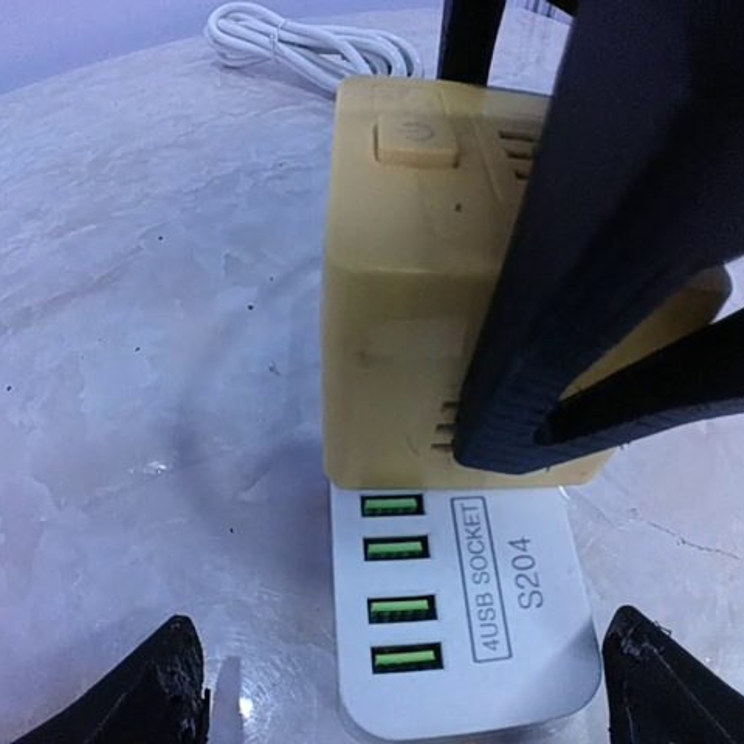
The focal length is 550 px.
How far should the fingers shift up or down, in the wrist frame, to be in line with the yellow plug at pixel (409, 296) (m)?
up 0.07
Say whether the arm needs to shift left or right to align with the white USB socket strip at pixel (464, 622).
right
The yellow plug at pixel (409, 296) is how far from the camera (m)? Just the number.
0.07
